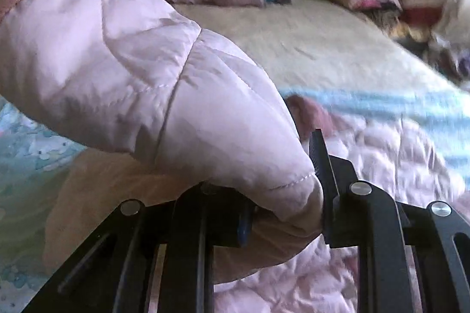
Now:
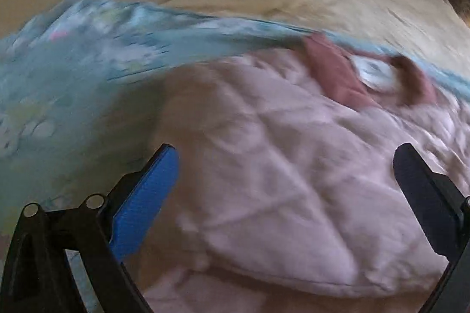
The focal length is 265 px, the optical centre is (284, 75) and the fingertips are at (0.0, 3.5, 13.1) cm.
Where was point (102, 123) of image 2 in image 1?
[36, 205]
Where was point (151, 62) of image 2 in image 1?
[66, 150]
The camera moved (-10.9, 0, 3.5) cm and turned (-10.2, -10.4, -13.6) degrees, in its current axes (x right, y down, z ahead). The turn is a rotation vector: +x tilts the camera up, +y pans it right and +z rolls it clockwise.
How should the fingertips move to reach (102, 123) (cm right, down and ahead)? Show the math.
In image 1: (36, 205)
Lens distortion: too large to triangulate
Depth ≈ 23.5 cm
Right of the camera ≈ -19.8 cm
Down from the camera ≈ 5.3 cm
Offset = (right, down, depth) − fingertips = (-19.8, 5.3, 23.5) − (0.0, 3.5, 13.1) = (-19.8, 1.8, 10.4) cm
Between the fingers? no
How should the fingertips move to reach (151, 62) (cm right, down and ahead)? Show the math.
In image 1: (66, 150)
Lens distortion: too large to triangulate
Depth ≈ 31.8 cm
Right of the camera ≈ -17.5 cm
Down from the camera ≈ -1.6 cm
Offset = (right, down, depth) − fingertips = (-17.5, -1.6, 31.8) − (0.0, 3.5, 13.1) = (-17.5, -5.1, 18.7) cm
Between the fingers? no
